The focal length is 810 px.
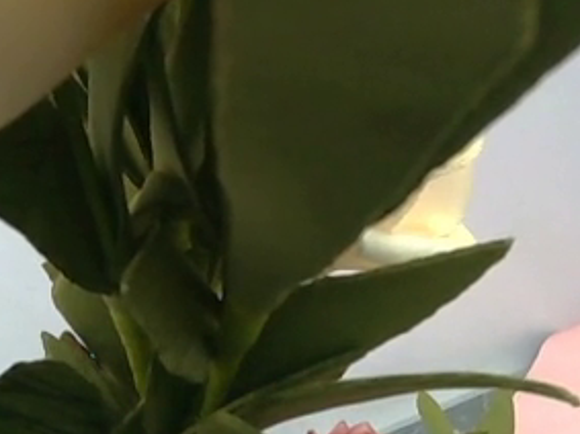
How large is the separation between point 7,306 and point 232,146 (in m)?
0.73

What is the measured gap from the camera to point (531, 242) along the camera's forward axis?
96.2 centimetres

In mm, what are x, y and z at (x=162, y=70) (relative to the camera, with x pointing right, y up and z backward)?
(-13, 14, -80)

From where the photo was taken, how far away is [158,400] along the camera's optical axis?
0.10 meters

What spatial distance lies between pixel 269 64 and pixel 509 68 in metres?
0.02

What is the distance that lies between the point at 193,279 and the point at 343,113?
33 millimetres

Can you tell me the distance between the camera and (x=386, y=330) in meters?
0.10

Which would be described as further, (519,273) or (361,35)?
(519,273)

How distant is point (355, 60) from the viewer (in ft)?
0.21

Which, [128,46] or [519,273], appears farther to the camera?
[519,273]

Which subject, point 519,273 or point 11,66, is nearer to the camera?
point 11,66

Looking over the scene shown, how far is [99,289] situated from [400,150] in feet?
0.13

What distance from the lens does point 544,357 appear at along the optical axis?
1.00 m

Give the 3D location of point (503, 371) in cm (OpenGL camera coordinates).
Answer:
(25.9, -19.1, -100.3)

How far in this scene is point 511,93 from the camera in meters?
0.07

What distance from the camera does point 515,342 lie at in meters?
1.00

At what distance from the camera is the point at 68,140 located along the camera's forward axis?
0.275 feet

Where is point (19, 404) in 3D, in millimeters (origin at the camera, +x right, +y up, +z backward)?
(-36, -25, -101)

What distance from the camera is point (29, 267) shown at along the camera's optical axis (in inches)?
29.30

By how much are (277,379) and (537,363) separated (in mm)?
949
